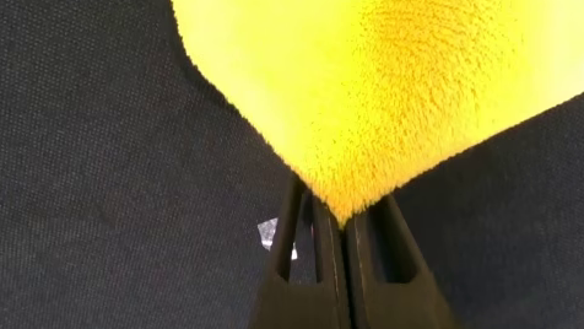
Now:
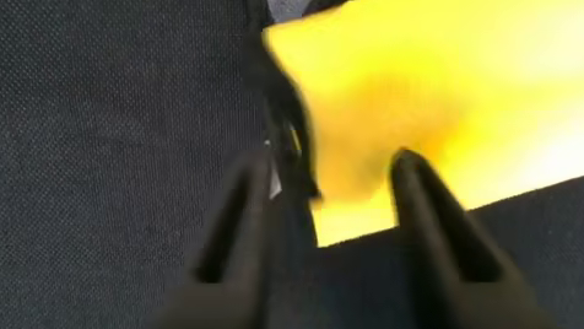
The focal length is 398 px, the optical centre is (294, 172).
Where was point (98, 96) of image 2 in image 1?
[45, 214]
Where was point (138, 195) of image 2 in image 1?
[114, 277]
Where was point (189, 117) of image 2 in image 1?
[122, 202]
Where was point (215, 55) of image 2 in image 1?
[117, 146]
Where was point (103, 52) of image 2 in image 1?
[31, 179]
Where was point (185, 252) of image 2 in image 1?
[173, 306]
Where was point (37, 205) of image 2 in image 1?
[45, 310]
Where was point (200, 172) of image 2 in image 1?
[153, 242]
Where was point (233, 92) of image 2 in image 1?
[147, 169]
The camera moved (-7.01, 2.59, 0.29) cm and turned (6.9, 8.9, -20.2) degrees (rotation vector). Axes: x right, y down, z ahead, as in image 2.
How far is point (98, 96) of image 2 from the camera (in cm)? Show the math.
Same point in image 1: (45, 214)
Lens distortion: small
Corrected for the turn = (45, 214) rotated by (-6.9, -8.9, 20.2) degrees = (-60, 158)
Shift in x = -60 - 98 = -158 px
Pixels from centre = -60 - 294 = -354 px
Depth = (focal length * move right - pixels from centre * move ahead) / shift = (398 * (-7.01) - (-354) * 0.29) / (-158) = (-2789.98 - (-102.66)) / (-158) = -2687.32 / (-158) = 17.0 cm
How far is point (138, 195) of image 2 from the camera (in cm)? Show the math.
Same point in image 1: (114, 277)
Lens distortion: small
Corrected for the turn = (114, 277) rotated by (-6.9, -8.9, 20.2) degrees = (-12, 252)
Shift in x = -12 - 138 = -150 px
Pixels from centre = -12 - 294 = -306 px
Depth = (focal length * move right - pixels from centre * move ahead) / shift = (398 * (-7.01) - (-306) * 0.29) / (-150) = (-2789.98 - (-88.74)) / (-150) = -2701.24 / (-150) = 18.0 cm
